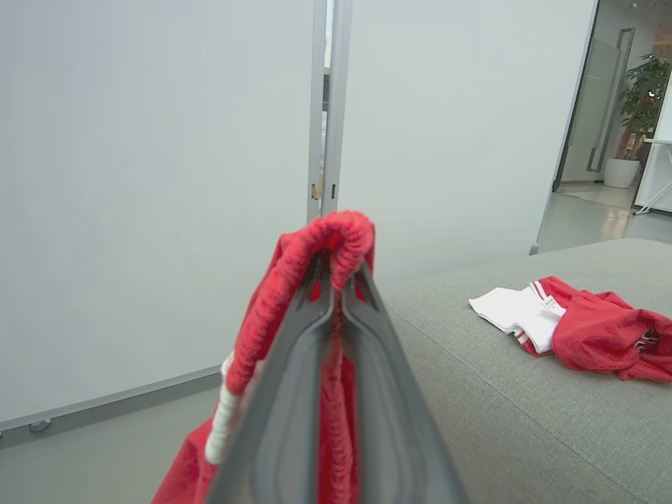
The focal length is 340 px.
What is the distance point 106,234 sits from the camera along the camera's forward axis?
0.60 m

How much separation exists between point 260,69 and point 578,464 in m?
0.75

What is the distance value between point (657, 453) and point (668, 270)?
0.65 m

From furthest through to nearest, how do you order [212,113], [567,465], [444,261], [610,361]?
[444,261] → [212,113] → [610,361] → [567,465]

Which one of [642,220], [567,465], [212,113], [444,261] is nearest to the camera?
[567,465]

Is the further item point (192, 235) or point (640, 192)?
point (640, 192)

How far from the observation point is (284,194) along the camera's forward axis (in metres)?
0.76

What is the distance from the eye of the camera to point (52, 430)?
0.68m

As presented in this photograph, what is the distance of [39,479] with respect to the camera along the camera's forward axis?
0.59m

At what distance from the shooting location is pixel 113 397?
70.4cm

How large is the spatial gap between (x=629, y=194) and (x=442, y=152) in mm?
4600

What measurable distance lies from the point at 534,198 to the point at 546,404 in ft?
3.46

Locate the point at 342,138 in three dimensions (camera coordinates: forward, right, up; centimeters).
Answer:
(77.9, 1.6, 26.2)

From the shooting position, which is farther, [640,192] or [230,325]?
[640,192]

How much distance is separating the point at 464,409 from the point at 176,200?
59.1 centimetres

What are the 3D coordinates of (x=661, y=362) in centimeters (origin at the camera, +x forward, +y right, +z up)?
(41.4, 39.5, -13.5)

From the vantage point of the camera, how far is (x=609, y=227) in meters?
2.81

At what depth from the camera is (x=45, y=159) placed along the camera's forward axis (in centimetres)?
51.6

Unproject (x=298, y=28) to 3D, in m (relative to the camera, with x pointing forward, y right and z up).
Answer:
(0.651, -0.072, 0.439)

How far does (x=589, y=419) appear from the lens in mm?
383

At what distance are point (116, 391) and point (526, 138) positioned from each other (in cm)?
134.4

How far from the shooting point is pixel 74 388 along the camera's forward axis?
0.66 metres

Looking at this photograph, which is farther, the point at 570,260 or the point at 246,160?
the point at 570,260
